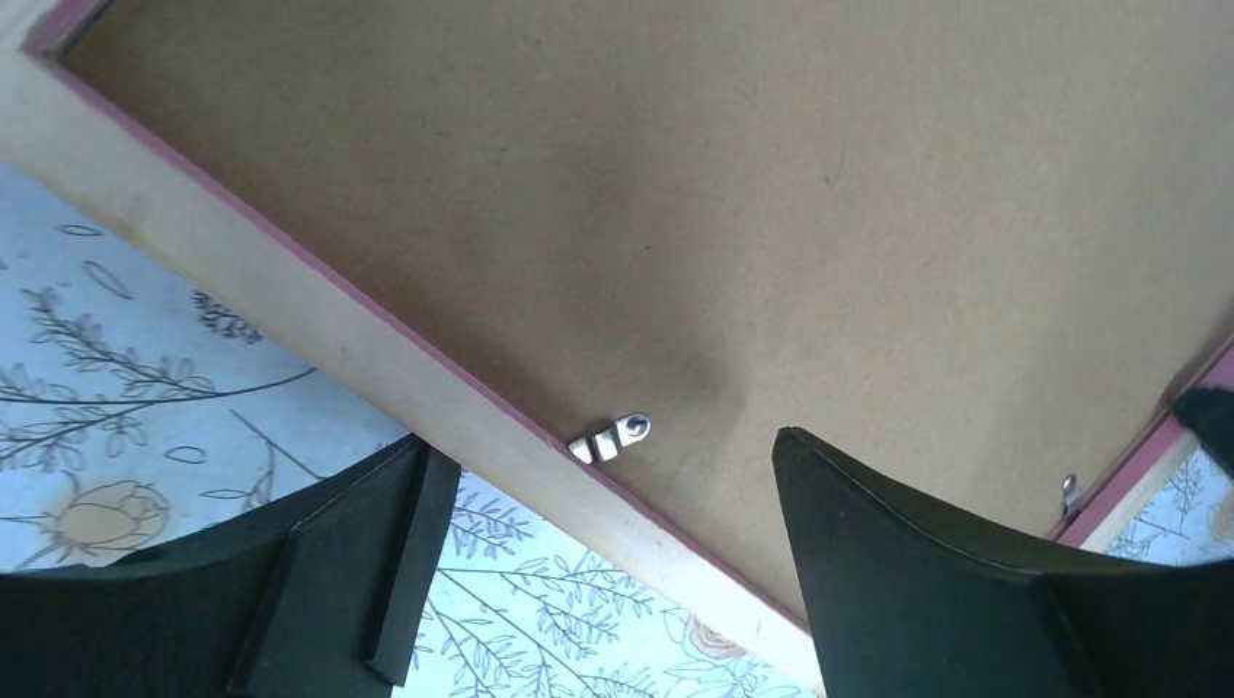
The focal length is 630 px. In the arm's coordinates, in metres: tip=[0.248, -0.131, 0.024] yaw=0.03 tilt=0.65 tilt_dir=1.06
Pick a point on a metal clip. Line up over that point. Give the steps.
Metal clip: at (597, 447)
Going straight down, the gripper lands at: (597, 418)
Offset right in the image ≈ -0.001 m
Offset up in the image ≈ -0.007 m
Image right, in the arm's axes = (cos(yaw), sin(yaw)) = (cos(0.03), sin(0.03)) = (1.000, 0.030)
Image up, in the arm's axes = (-sin(yaw), cos(yaw)) = (-0.030, 1.000)
Move = offset right × image right + offset up × image up = -0.001 × (1.000, 0.030) + (-0.007) × (-0.030, 1.000) = (-0.001, -0.007) m
Target = tip + move = (0.248, -0.131) + (-0.001, -0.007) = (0.247, -0.138) m
Length of the move = √((-0.001)² + (-0.007)²) = 0.007 m
Lined up already (within 0.02 m)? 0.007 < 0.02, so yes
